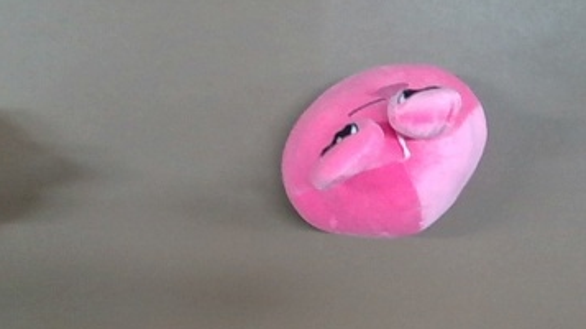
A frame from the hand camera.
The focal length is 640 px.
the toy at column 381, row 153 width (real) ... 177 millimetres
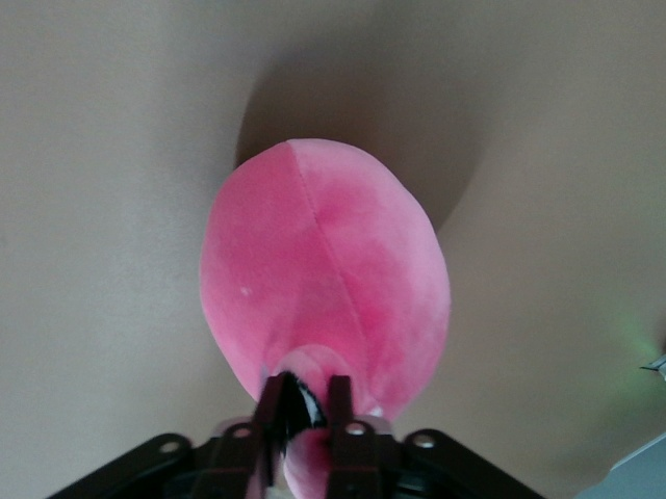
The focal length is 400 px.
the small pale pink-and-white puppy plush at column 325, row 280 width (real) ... 124 millimetres
